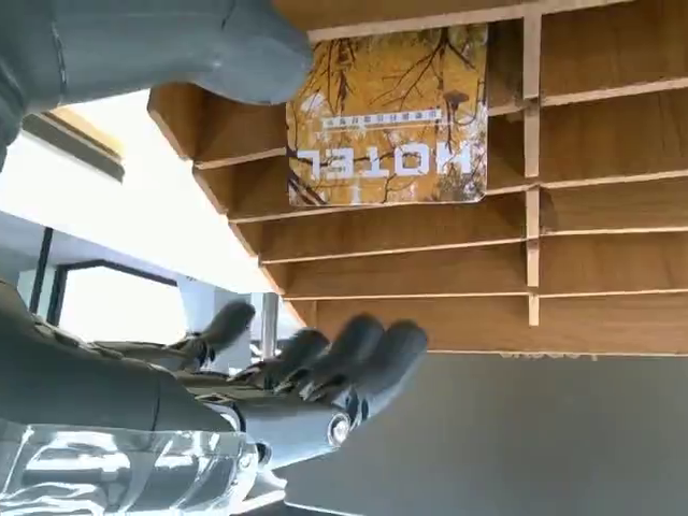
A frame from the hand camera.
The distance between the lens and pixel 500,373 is 32.3 cm.
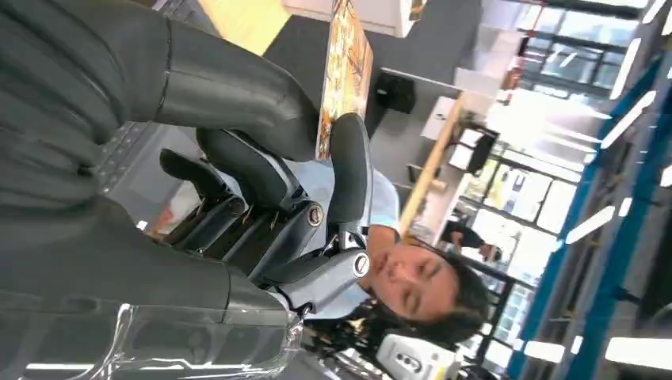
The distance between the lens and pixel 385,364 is 178.0 cm.
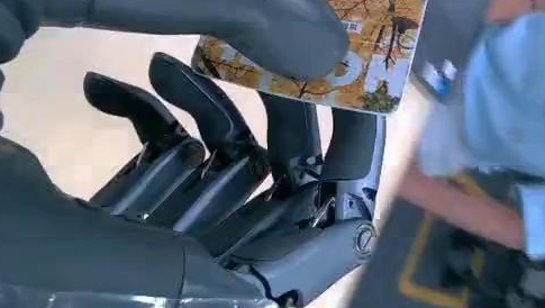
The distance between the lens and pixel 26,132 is 28.8 cm.
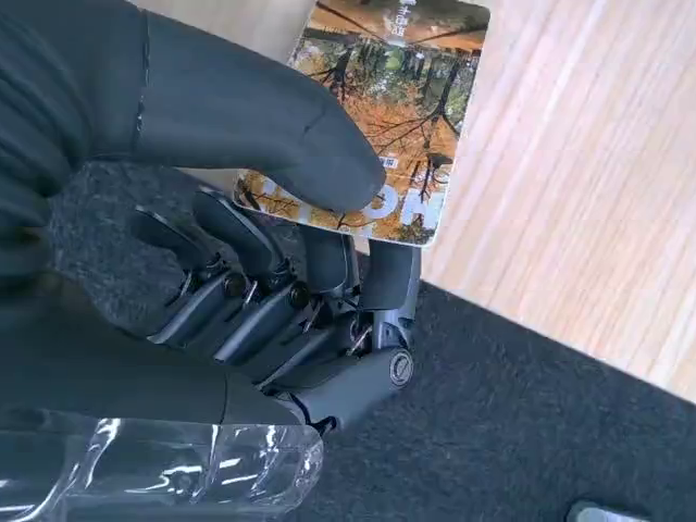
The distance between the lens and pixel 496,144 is 17.0 cm.
